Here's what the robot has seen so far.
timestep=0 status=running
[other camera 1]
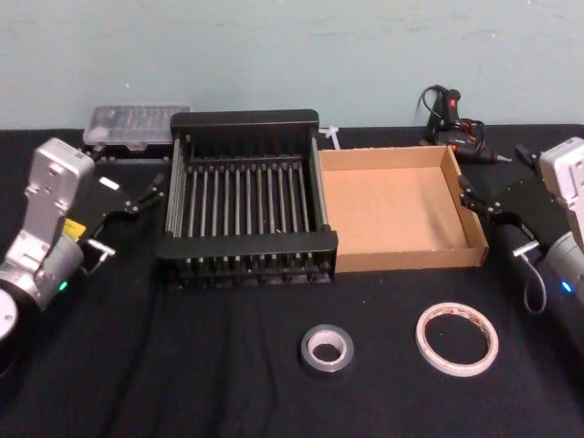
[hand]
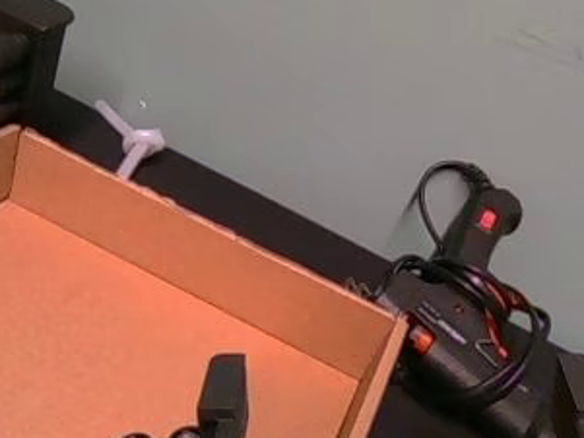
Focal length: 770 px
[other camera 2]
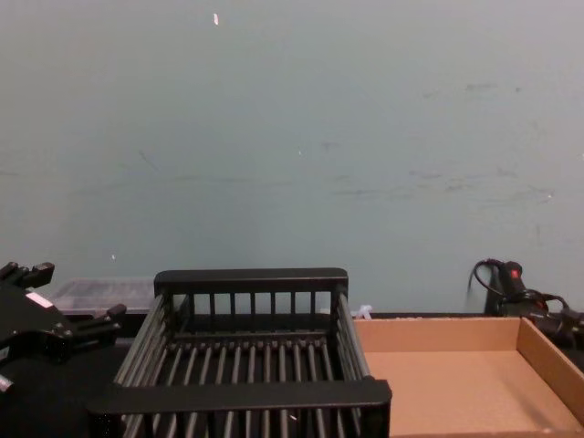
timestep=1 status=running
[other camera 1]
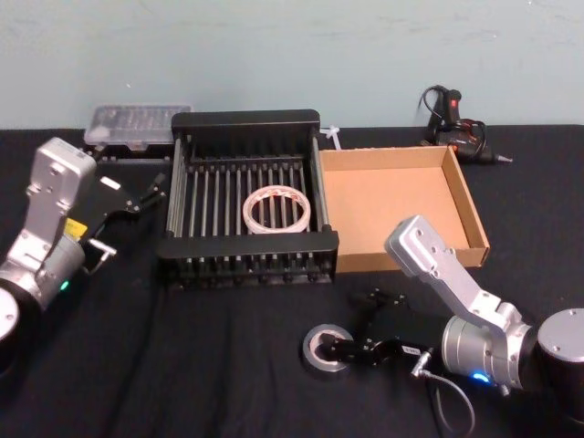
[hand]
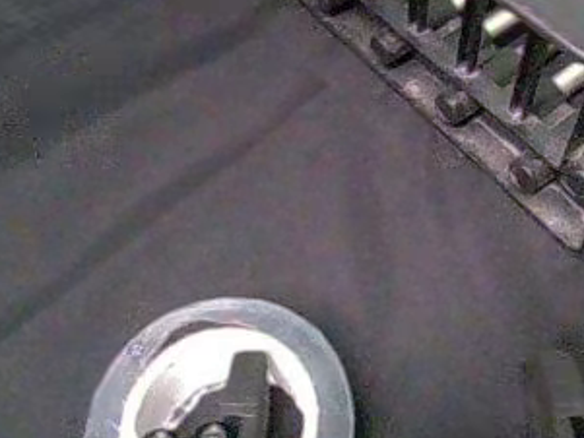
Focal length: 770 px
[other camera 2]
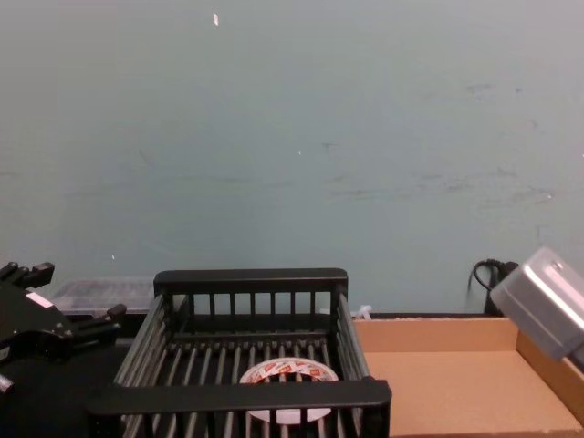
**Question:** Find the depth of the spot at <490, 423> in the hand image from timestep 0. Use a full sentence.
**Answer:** The spot at <490, 423> in the hand image from timestep 0 lies at roughly 13 inches from the camera.

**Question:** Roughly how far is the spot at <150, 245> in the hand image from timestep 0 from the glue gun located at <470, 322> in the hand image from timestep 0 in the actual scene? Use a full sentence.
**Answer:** The spot at <150, 245> in the hand image from timestep 0 and the glue gun located at <470, 322> in the hand image from timestep 0 sit about 6 inches from each other.

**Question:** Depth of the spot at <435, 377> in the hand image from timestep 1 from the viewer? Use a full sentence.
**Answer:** The z-distance from the camera to the spot at <435, 377> in the hand image from timestep 1 is 8 inches.

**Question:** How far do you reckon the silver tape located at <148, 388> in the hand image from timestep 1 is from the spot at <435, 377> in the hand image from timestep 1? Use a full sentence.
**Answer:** The distance from the silver tape located at <148, 388> in the hand image from timestep 1 to the spot at <435, 377> in the hand image from timestep 1 is 3 inches.

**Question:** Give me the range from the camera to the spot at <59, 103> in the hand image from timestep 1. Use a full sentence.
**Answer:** Relative to the camera, the spot at <59, 103> in the hand image from timestep 1 sits at a depth of 10 inches.

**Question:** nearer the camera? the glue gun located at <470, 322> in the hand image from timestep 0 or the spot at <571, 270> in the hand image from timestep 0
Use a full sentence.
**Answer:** From the camera's viewpoint, the closer of the glue gun located at <470, 322> in the hand image from timestep 0 and the spot at <571, 270> in the hand image from timestep 0 is the glue gun located at <470, 322> in the hand image from timestep 0.

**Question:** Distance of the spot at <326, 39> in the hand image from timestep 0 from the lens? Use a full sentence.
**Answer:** The z-distance from the camera to the spot at <326, 39> in the hand image from timestep 0 is 16 inches.

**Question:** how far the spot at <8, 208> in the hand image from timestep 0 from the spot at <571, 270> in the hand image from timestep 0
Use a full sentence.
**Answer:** As the crow flies, the spot at <8, 208> in the hand image from timestep 0 to the spot at <571, 270> in the hand image from timestep 0 is 11 inches.

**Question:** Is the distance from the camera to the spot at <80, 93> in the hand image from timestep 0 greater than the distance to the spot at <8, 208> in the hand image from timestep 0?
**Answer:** Yes

